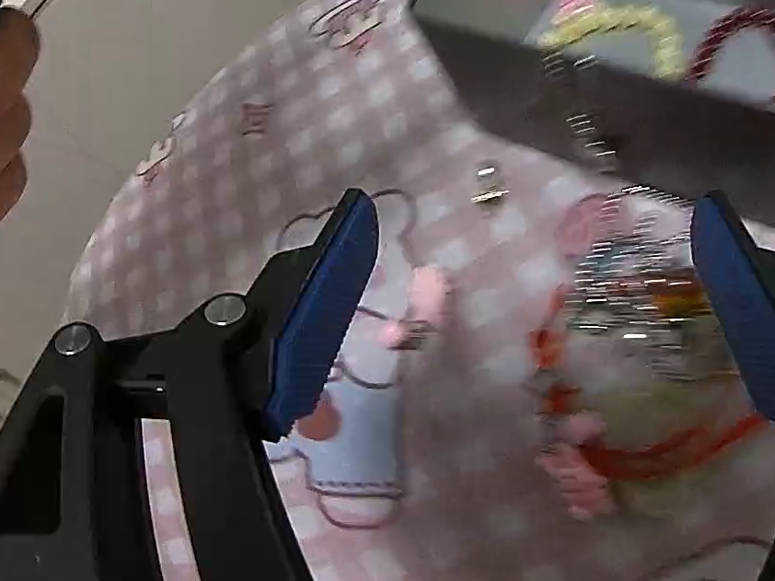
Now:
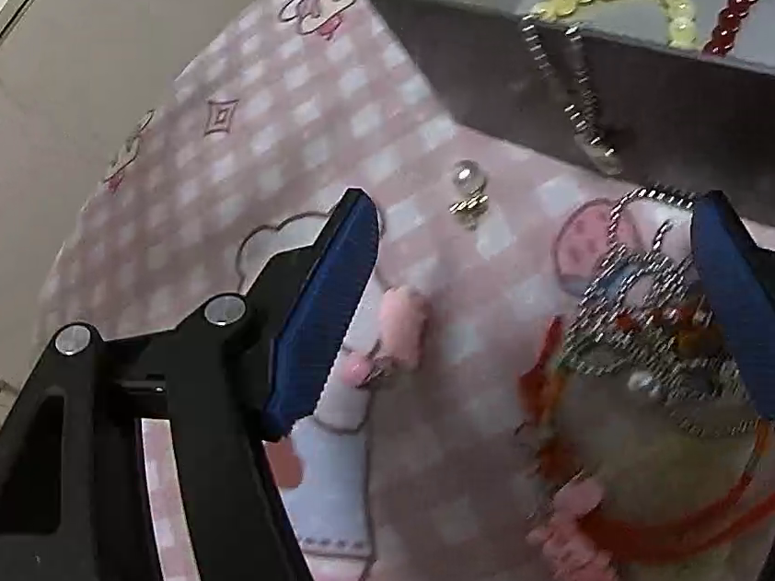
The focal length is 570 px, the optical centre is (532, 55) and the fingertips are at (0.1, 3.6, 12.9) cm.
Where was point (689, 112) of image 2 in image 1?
[671, 125]
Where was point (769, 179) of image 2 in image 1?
[731, 178]
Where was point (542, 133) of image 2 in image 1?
[550, 138]
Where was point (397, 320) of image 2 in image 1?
[427, 291]
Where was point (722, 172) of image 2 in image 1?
[693, 172]
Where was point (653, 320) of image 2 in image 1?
[640, 288]
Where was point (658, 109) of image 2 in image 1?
[647, 120]
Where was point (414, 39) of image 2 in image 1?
[446, 60]
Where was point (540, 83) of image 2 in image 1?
[550, 99]
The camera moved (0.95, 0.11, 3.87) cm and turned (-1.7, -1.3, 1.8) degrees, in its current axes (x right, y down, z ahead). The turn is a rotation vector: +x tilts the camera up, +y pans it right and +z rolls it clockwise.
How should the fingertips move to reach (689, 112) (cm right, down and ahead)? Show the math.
Match in image 1: (671, 125)
Lens distortion: small
Corrected for the turn = (671, 125) rotated by (1.7, 1.3, -1.8) degrees = (686, 104)
Disparity in y = 104 - 112 = -8 px, too small to triangulate
Depth ≈ 11.7 cm
Right of the camera = (x - centre x) · depth / focal length = (689 - 532) · 11.7 / 570 = 3.2 cm
Down from the camera = (y - centre y) · depth / focal length = (112 - 55) · 11.7 / 570 = 1.2 cm
Offset = (right, down, depth) - fingertips = (3.2, 1.2, 11.7) - (0.1, 3.6, 12.9) = (3.1, -2.4, -1.2) cm
If I closed now, would that point be between the fingertips? no
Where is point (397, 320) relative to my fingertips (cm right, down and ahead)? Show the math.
Match in image 1: (427, 291)
Lens distortion: too large to triangulate
Depth ≈ 14.9 cm
Right of the camera ≈ -3.9 cm
Down from the camera ≈ 7.7 cm
Offset = (right, down, depth) - fingertips = (-3.9, 7.7, 14.9) - (0.1, 3.6, 12.9) = (-4.0, 4.1, 2.0) cm
If I closed now, would that point be between the fingertips? no
